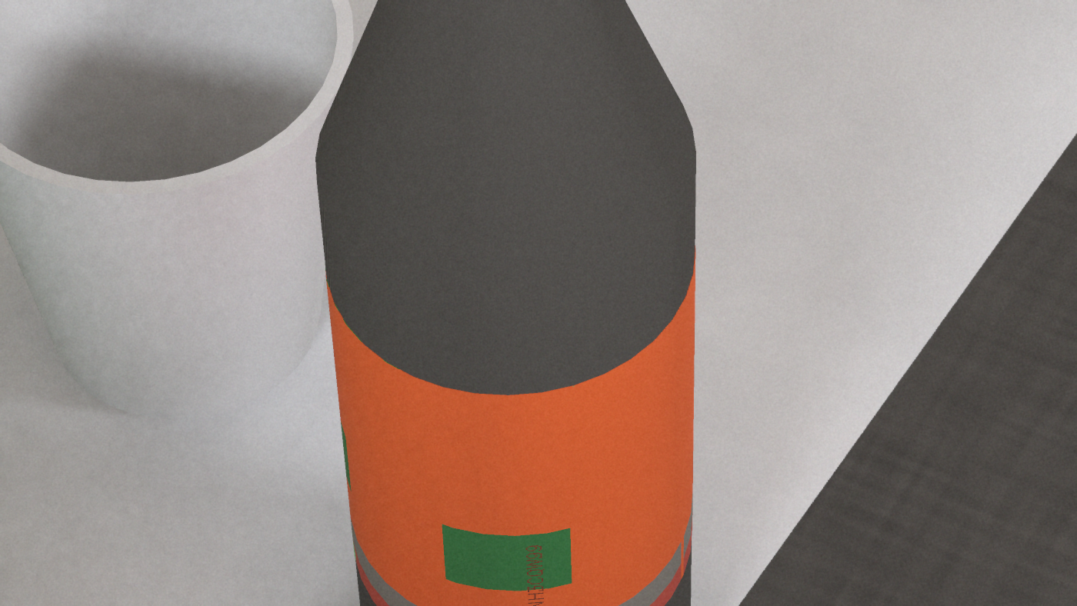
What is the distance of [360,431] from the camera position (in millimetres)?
620

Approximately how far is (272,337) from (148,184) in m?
0.064

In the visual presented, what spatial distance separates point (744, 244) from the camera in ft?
2.503

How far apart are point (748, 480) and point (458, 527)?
0.385 ft

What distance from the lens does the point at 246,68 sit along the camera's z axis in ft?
2.422

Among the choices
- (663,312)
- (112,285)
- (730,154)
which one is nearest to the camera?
(663,312)

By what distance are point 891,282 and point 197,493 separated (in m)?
0.146

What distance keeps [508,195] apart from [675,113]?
0.036 meters

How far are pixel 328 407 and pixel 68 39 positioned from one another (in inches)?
3.45

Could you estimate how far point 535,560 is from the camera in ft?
2.048

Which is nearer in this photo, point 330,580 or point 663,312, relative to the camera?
point 663,312

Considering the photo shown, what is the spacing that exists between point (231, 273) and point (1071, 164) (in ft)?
0.607

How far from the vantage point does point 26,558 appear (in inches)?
28.19

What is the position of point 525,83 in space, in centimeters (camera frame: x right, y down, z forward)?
(-0.2, -3.2, 55.6)

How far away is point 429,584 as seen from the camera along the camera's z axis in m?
0.636

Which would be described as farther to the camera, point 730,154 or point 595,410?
point 730,154

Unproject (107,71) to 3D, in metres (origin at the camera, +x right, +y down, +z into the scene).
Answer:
(-0.085, -0.045, 0.740)

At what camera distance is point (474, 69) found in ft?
1.819

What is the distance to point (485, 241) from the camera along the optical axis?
56.9cm

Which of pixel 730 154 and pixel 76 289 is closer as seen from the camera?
pixel 76 289

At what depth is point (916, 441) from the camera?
2.394 ft

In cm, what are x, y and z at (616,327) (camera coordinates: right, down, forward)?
(1.2, 0.4, 58.7)

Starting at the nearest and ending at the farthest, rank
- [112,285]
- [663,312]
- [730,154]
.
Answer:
[663,312] → [112,285] → [730,154]
